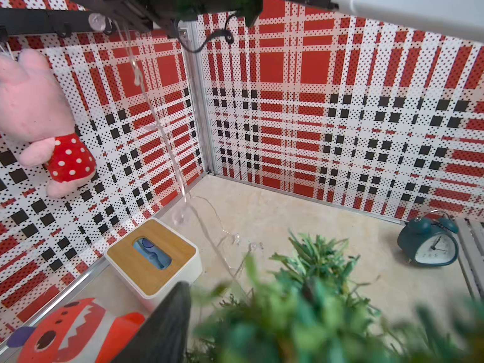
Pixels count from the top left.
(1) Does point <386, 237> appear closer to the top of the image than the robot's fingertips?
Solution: yes
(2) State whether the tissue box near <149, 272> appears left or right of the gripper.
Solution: left
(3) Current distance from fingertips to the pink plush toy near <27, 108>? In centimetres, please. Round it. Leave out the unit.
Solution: 38
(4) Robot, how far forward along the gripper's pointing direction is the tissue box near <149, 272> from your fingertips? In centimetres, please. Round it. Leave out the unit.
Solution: 22
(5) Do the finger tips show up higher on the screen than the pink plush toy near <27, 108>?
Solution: no
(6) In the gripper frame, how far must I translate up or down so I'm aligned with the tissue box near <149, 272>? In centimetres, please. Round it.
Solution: 26 down
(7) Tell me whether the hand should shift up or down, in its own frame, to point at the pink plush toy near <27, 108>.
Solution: up
